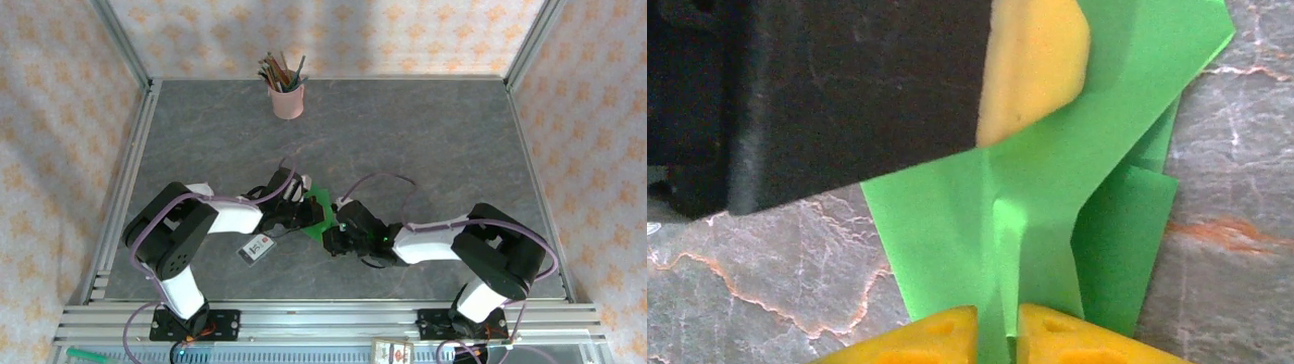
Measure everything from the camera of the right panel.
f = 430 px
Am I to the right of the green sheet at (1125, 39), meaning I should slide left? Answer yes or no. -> No.
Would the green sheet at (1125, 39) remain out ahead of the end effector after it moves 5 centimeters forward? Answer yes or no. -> No.
